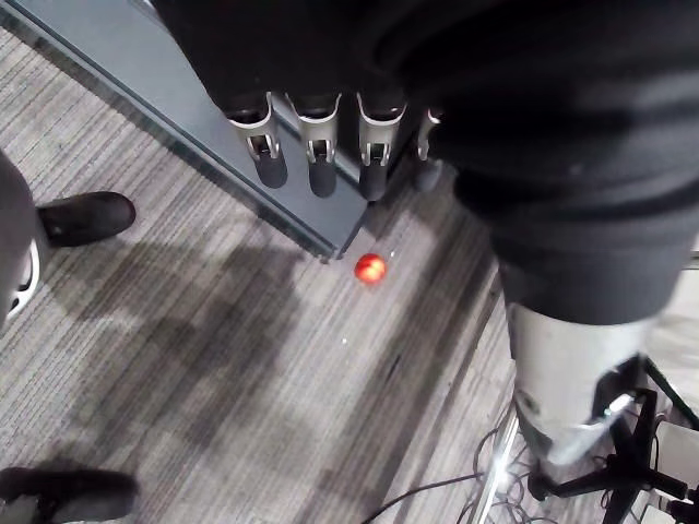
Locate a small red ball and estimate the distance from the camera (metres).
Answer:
(370,270), 0.654 metres

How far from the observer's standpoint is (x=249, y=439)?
0.60 meters

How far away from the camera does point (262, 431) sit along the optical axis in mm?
607

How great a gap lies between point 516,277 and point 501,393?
90.4cm

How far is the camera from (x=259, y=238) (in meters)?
0.61

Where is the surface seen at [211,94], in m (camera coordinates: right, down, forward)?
(-0.042, -0.050, 0.095)

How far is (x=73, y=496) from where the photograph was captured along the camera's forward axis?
1.489ft

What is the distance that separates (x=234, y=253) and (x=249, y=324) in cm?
13.0

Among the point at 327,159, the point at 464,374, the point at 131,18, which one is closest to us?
the point at 327,159

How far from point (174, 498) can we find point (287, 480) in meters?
0.19

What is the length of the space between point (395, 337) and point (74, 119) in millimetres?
661

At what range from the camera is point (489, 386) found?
844 millimetres

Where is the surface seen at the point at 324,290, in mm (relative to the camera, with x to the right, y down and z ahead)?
(-70, 39, 663)

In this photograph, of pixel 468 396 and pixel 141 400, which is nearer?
pixel 141 400

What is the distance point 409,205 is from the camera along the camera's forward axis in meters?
0.75

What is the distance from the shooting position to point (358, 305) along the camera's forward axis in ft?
2.27

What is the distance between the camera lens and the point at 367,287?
0.70 meters

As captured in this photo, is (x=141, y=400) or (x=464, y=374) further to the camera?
(x=464, y=374)
